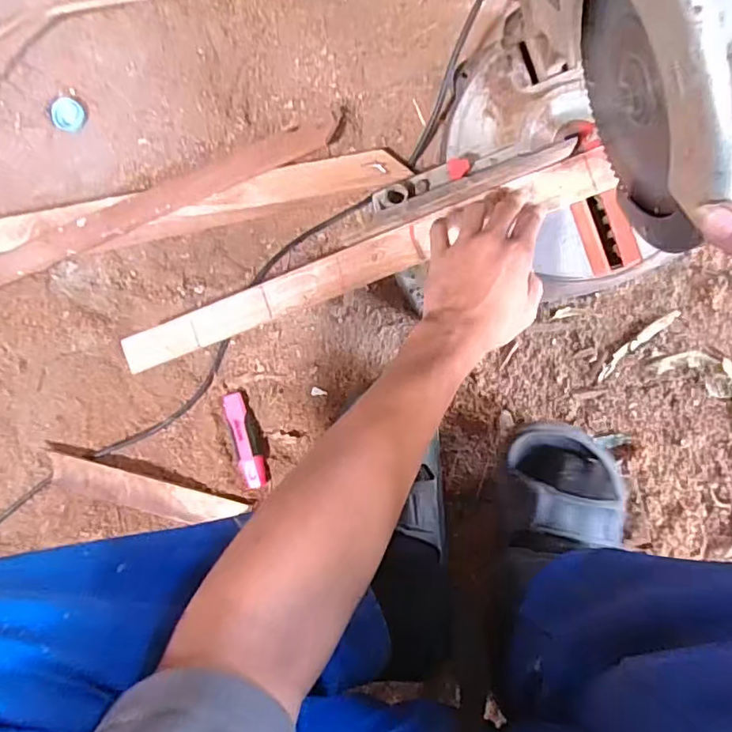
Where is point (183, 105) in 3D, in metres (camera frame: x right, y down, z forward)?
(-0.196, -0.280, 0.591)

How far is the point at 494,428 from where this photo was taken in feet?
1.812

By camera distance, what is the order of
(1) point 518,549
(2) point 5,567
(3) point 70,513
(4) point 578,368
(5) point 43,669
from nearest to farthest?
(5) point 43,669 < (2) point 5,567 < (1) point 518,549 < (4) point 578,368 < (3) point 70,513

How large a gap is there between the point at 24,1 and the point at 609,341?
2.333ft

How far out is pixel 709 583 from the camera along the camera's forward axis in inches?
10.99

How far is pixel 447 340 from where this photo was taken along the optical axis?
0.378m

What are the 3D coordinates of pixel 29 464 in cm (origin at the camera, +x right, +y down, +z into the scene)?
(-39.7, 11.6, 64.9)

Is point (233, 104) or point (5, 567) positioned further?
point (233, 104)

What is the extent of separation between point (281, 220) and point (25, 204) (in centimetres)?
29.8

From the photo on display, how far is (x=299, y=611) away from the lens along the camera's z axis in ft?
0.846

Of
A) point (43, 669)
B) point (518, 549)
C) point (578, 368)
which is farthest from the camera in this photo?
point (578, 368)

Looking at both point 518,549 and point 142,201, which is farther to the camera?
point 142,201

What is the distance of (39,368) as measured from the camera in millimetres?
637

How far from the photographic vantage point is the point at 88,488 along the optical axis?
62.3cm

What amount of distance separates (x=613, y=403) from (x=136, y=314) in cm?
51.3

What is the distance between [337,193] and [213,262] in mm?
157

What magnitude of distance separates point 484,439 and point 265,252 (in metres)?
0.304

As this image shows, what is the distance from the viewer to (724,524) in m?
0.507

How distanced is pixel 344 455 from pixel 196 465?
0.359m

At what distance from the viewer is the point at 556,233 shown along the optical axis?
49.9 centimetres

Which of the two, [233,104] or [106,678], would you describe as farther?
[233,104]

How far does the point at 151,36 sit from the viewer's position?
1.919 feet

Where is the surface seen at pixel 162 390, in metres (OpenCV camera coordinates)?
(-0.227, 0.027, 0.615)
